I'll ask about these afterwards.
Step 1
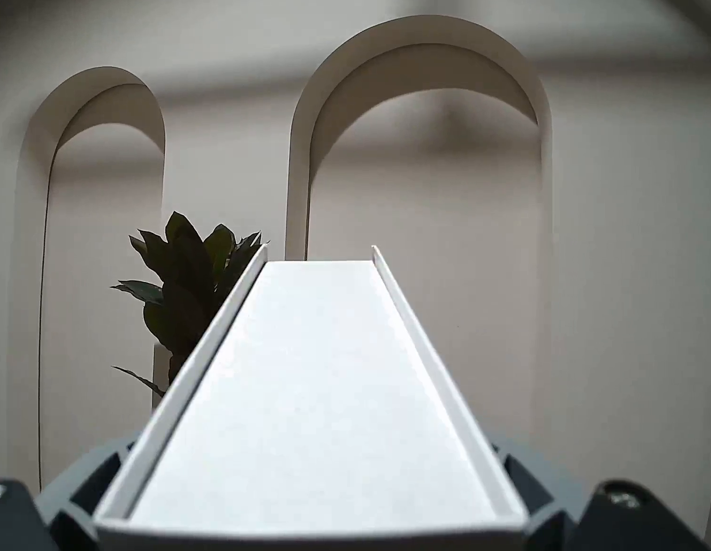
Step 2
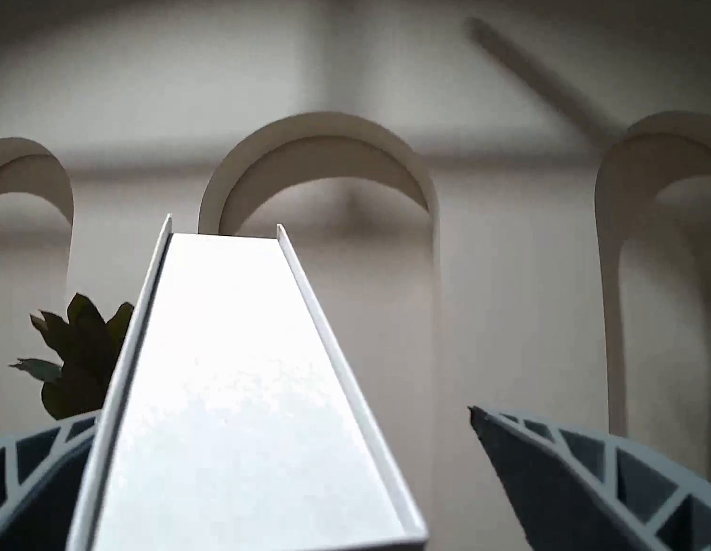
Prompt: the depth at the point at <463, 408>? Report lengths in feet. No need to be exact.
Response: 4

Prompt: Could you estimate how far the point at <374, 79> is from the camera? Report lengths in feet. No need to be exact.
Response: 5

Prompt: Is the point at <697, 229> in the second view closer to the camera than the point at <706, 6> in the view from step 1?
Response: No

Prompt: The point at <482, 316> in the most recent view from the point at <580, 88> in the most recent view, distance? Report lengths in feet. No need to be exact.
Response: 3

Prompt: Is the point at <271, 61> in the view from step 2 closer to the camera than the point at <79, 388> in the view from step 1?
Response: Yes

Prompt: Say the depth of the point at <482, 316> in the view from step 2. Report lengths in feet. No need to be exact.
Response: 5

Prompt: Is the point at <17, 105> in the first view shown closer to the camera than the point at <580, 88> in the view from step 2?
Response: No

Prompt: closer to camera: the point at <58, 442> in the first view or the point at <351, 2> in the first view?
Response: point at <351, 2> in the first view

